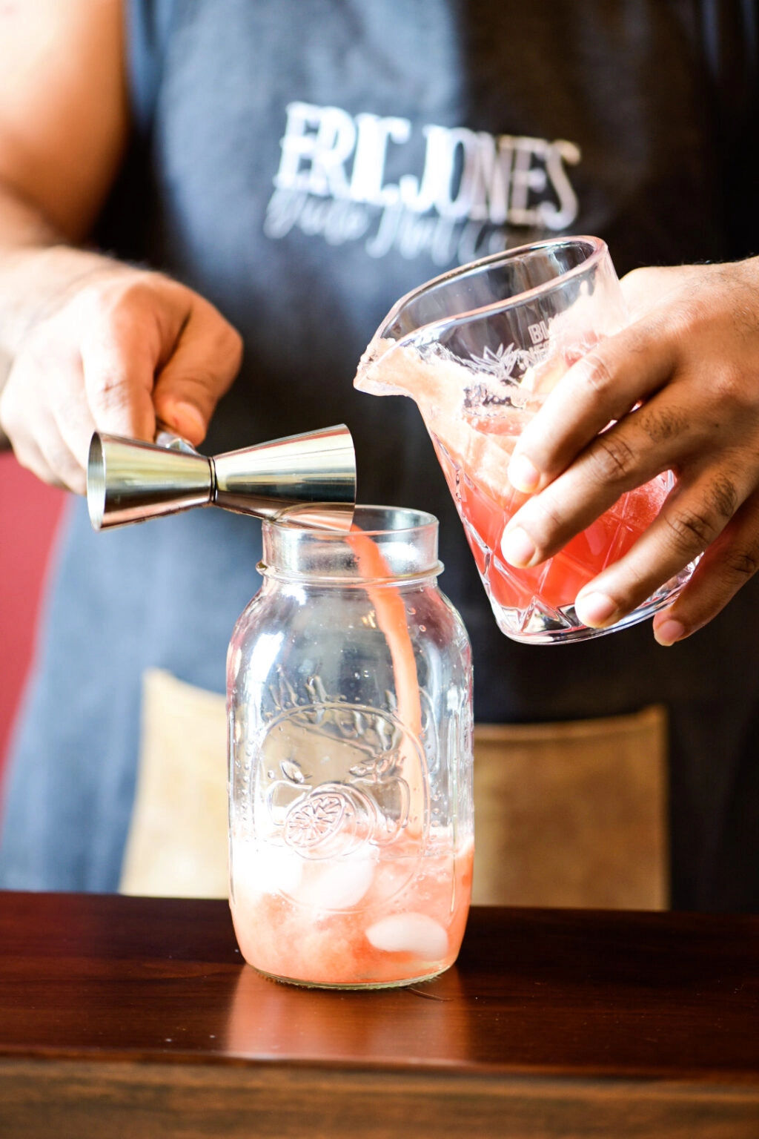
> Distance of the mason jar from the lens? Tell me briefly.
About 677mm.
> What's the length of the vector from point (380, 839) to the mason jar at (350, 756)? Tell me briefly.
Looks like 32mm.
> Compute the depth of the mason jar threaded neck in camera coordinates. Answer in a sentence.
It's 664mm away.
